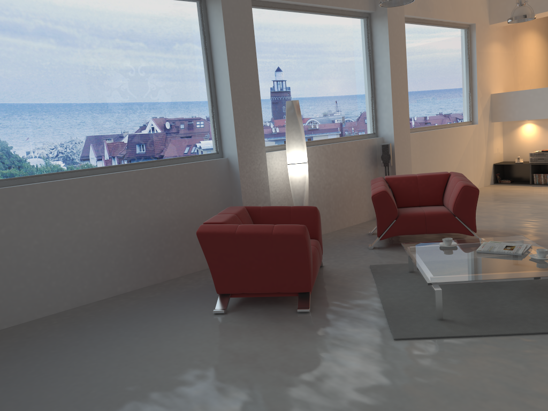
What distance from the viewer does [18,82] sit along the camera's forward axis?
4.16 metres

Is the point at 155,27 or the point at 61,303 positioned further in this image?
the point at 155,27

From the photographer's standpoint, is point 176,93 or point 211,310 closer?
point 211,310

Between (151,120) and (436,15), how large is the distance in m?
5.35

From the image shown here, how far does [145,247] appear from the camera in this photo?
4.86 m

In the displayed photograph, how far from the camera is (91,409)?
2719mm

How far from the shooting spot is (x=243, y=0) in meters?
5.18

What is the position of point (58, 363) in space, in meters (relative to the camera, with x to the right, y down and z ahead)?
(-1.52, 1.11, 3.34)

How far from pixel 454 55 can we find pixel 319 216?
5.38 metres

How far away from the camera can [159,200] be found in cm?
493

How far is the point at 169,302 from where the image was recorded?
4355 mm

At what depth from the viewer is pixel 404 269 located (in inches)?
183

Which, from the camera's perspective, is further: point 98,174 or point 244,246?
point 98,174

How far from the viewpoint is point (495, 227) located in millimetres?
5946

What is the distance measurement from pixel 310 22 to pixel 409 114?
2.46 metres

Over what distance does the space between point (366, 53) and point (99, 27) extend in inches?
154

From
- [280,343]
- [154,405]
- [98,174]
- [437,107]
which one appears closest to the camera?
[154,405]

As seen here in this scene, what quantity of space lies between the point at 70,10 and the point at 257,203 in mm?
2682

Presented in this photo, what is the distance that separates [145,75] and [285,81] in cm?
189

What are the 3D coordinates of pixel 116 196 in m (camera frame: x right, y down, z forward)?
(-1.54, -0.09, 4.65)

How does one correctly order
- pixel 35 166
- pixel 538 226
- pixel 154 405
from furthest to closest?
pixel 538 226 → pixel 35 166 → pixel 154 405

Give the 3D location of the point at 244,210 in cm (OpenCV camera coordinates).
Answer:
(-29, 5, 471)

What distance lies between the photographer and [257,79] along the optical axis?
5.37 meters
